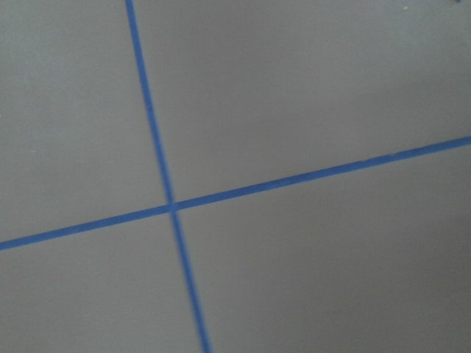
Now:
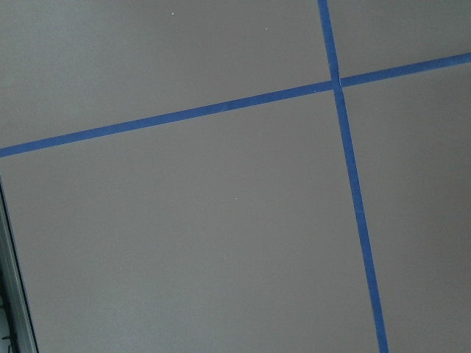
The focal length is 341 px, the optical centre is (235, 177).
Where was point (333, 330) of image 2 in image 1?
out of view
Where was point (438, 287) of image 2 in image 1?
out of view
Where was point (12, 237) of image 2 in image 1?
out of view
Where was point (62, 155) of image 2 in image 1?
out of view
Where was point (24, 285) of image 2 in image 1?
out of view
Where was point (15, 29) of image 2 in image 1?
out of view
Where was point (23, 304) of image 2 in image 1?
out of view
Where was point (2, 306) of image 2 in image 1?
out of view
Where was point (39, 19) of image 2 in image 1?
out of view
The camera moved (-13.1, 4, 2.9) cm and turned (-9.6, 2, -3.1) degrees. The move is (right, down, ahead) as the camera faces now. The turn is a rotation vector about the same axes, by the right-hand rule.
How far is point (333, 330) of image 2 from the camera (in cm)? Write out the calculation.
In image 1: out of view, so can't triangulate
Depth ≈ 38.7 cm
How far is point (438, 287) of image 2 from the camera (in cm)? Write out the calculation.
In image 1: out of view, so can't triangulate
Depth ≈ 37.4 cm
